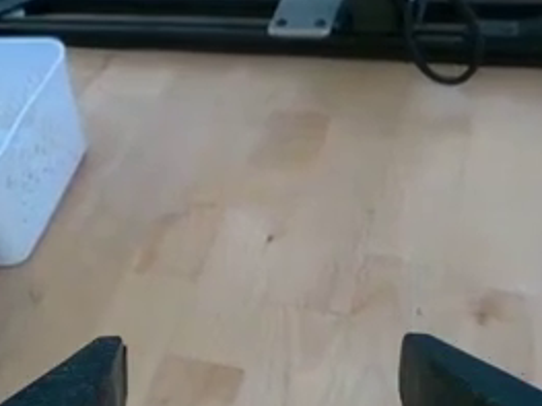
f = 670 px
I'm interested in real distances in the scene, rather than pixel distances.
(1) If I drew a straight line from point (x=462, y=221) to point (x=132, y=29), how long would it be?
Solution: approximately 33.6 centimetres
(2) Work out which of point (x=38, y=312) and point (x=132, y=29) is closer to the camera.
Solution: point (x=38, y=312)
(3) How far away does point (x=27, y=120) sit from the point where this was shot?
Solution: approximately 40.3 centimetres
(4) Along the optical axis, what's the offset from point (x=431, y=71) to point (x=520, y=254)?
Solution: approximately -11.0 centimetres
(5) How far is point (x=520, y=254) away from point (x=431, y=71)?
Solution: approximately 16.7 centimetres
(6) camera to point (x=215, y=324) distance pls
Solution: approximately 37.9 centimetres
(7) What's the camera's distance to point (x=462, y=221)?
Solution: approximately 41.4 centimetres
